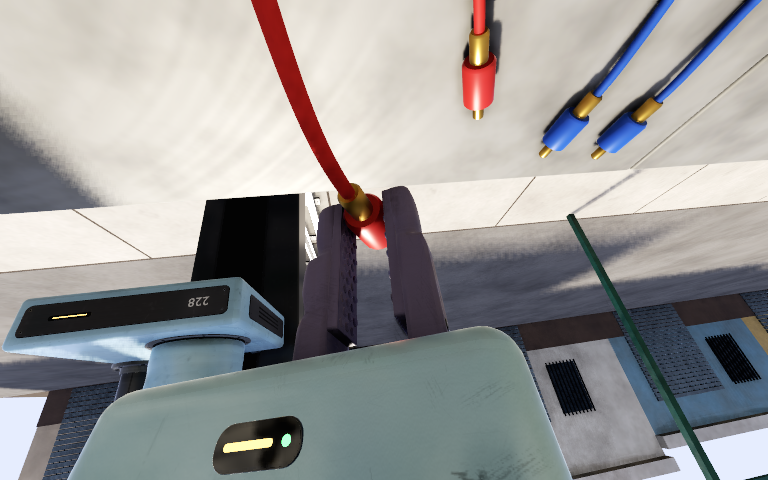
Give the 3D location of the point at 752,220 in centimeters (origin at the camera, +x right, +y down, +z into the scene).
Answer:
(390.5, -20.7, 293.1)

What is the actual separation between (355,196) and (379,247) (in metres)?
0.036

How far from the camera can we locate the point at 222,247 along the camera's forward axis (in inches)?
31.63

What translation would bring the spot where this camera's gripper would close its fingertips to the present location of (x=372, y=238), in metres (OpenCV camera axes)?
(-0.005, 0.014, -0.004)

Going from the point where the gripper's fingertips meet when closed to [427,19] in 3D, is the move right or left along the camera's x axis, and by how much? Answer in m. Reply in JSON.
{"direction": "right", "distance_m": 0.020}

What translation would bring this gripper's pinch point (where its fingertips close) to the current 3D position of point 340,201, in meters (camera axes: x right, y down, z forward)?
(-0.016, 0.002, -0.023)

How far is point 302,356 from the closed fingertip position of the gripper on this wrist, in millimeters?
67

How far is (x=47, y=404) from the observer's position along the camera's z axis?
6203mm

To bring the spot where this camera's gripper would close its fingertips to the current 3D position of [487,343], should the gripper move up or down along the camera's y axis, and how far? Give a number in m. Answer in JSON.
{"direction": "down", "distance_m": 0.034}

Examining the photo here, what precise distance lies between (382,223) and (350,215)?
0.013m

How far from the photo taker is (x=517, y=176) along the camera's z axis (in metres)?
0.247

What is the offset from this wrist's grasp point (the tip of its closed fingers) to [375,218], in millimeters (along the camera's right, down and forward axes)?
(-4, 7, -13)

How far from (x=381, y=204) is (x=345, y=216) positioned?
1.5 centimetres

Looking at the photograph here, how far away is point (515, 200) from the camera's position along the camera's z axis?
1.898 meters

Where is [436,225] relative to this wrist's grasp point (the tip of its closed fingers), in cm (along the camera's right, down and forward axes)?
(38.8, -9.2, 193.0)

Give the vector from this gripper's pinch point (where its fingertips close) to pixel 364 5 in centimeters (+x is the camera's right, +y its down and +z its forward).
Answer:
(-0.9, -8.8, 0.3)

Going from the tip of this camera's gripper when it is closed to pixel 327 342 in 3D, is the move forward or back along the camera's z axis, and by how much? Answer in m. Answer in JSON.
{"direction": "back", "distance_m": 0.039}

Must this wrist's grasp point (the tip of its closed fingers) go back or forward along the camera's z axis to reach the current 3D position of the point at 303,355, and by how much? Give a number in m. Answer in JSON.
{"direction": "back", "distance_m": 0.042}

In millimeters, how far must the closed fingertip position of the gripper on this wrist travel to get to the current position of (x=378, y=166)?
102

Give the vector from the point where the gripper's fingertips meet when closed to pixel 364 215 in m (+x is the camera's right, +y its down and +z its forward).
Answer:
(-0.008, 0.006, -0.015)
